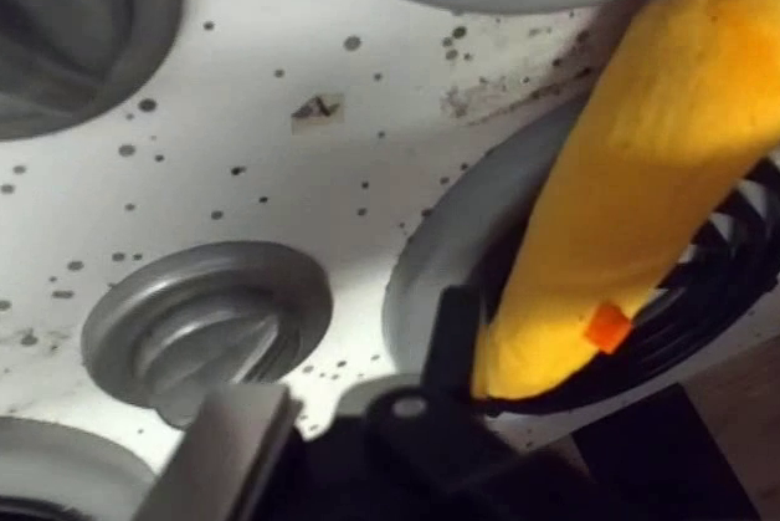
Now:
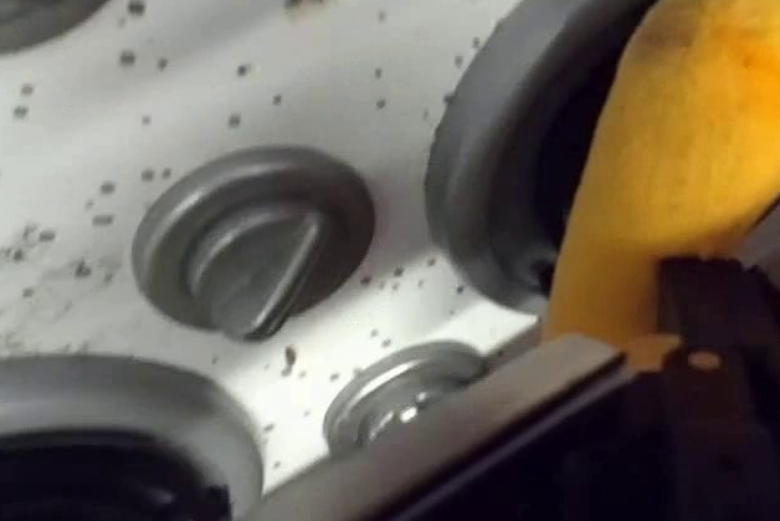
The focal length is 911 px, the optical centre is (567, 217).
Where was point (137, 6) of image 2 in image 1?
[148, 105]
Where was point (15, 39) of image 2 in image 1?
[24, 131]
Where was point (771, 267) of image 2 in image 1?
[690, 387]
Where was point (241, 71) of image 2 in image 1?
[235, 171]
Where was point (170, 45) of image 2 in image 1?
[172, 142]
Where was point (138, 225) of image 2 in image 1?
[96, 302]
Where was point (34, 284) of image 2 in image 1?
out of view
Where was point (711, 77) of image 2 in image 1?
moved
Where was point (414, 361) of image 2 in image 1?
hidden
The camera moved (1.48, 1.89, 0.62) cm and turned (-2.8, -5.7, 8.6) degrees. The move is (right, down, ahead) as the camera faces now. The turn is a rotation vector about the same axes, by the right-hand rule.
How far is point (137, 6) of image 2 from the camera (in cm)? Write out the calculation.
Match in image 1: (148, 105)
Lens distortion: small
Corrected for the turn = (148, 105) rotated by (2.8, 5.7, -8.6) degrees = (236, 120)
Parallax in y = 120 - 6 = 114 px
Pixels from centre = 120 - 217 = -97 px
Depth = (focal length · move down - pixels from centre · move ahead) / parallax = (911 · 1.89 - (-97) · 0.62) / 114 = (1721.79 - (-60.14)) / 114 = 1781.93 / 114 = 15.6 cm
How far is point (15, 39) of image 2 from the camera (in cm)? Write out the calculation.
Match in image 1: (24, 131)
Lens distortion: small
Corrected for the turn = (24, 131) rotated by (2.8, 5.7, -8.6) degrees = (129, 163)
Parallax in y = 163 - 39 = 124 px
Pixels from centre = 163 - 217 = -54 px
Depth = (focal length · move down - pixels from centre · move ahead) / parallax = (911 · 1.89 - (-54) · 0.62) / 124 = (1721.79 - (-33.48)) / 124 = 1755.27 / 124 = 14.2 cm
